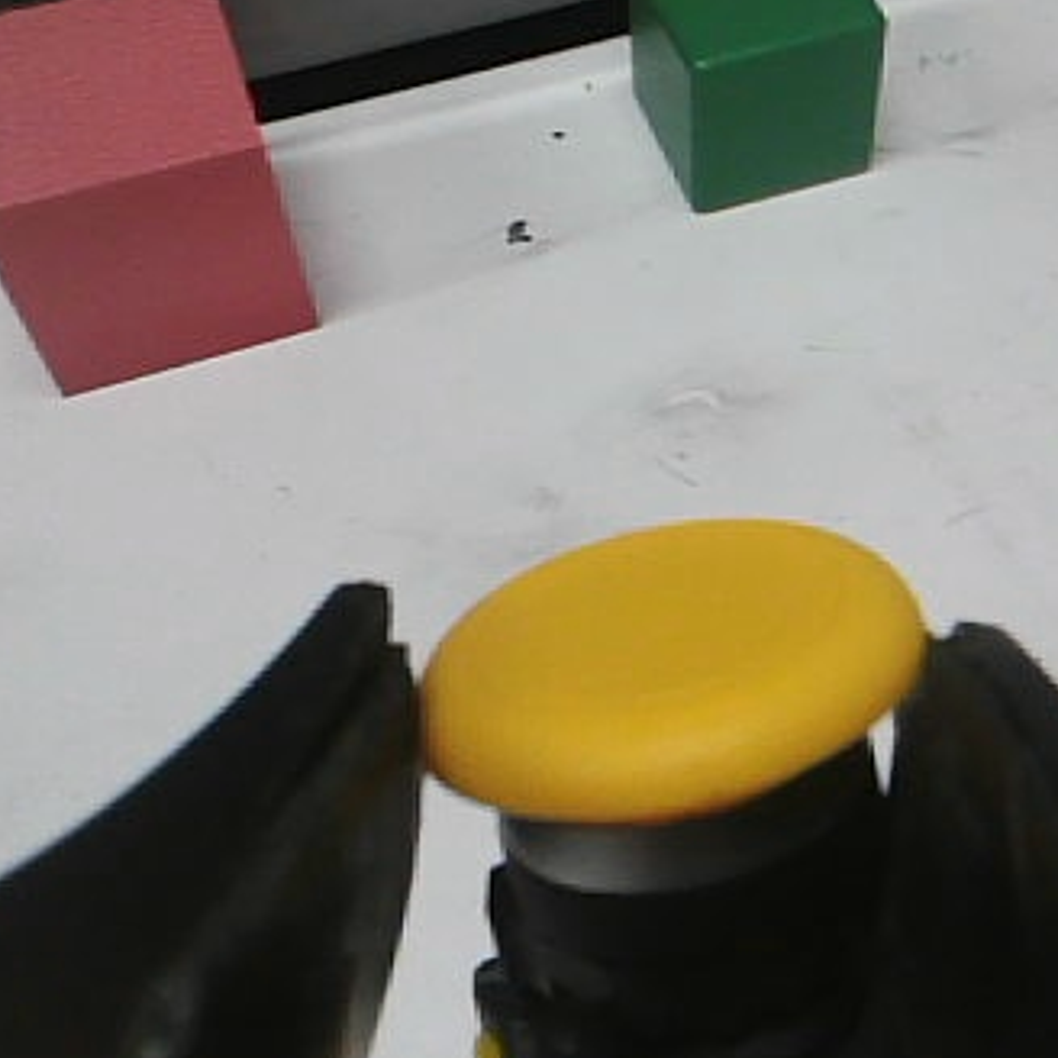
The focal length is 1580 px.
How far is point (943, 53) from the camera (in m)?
0.43
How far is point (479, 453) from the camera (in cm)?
34.8
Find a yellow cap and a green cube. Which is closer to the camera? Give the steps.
Yellow cap: pixel (659, 675), depth: about 10.9 cm
Green cube: pixel (759, 30), depth: about 36.1 cm
Comparison: 10.9 < 36.1
Closer to the camera: yellow cap
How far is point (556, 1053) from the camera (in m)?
0.11
